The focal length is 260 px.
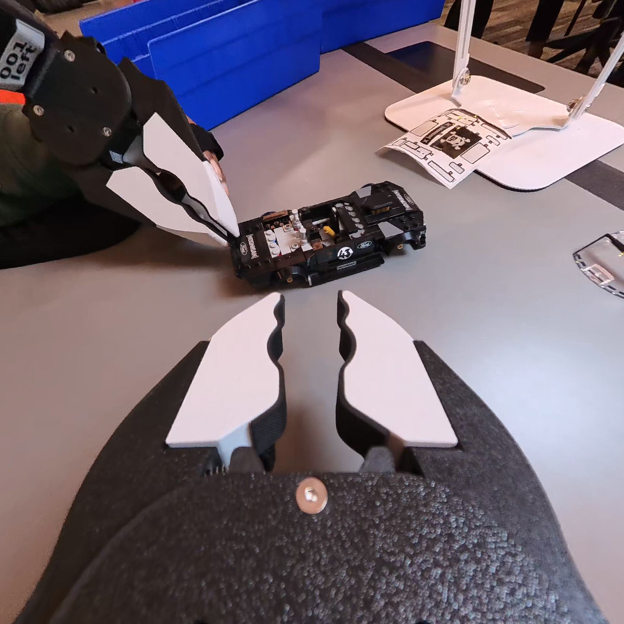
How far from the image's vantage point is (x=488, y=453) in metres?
0.060

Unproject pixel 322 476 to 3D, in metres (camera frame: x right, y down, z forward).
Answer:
(0.002, 0.033, 0.052)

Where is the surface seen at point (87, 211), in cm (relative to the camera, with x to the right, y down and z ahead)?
(-23.3, -10.4, 27.2)

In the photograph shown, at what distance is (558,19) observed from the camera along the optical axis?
2.147m

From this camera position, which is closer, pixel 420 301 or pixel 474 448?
pixel 474 448

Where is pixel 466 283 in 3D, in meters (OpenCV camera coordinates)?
(0.122, -0.023, 0.207)

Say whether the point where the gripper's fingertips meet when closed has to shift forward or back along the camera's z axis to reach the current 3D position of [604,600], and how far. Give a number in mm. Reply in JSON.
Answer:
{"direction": "back", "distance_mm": 28}

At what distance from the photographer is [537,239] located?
0.728 ft

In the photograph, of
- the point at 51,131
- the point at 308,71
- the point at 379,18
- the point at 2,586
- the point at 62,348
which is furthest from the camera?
the point at 379,18

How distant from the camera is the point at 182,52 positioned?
0.299m

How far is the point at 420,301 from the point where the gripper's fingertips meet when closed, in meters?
0.102

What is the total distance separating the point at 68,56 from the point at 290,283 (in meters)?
0.200

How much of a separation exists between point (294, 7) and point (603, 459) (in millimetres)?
567

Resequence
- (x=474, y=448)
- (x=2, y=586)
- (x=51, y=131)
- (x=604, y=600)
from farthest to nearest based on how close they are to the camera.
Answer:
(x=51, y=131)
(x=2, y=586)
(x=604, y=600)
(x=474, y=448)

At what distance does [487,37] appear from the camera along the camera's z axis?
2106 millimetres

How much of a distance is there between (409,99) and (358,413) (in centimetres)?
44.8

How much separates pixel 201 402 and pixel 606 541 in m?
0.199

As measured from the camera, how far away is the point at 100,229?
26.2 cm

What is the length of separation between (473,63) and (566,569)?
598 millimetres

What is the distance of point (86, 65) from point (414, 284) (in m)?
0.266

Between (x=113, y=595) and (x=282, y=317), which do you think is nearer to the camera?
(x=113, y=595)

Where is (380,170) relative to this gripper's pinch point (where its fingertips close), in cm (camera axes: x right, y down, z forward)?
(7.7, -15.1, 14.9)

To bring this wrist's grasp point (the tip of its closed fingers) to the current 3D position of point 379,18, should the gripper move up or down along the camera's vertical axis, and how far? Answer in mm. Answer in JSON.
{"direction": "up", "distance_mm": 530}

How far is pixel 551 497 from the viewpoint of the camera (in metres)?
0.136

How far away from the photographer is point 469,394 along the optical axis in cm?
7.4

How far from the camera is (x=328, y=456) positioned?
15.5cm

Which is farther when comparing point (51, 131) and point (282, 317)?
point (51, 131)
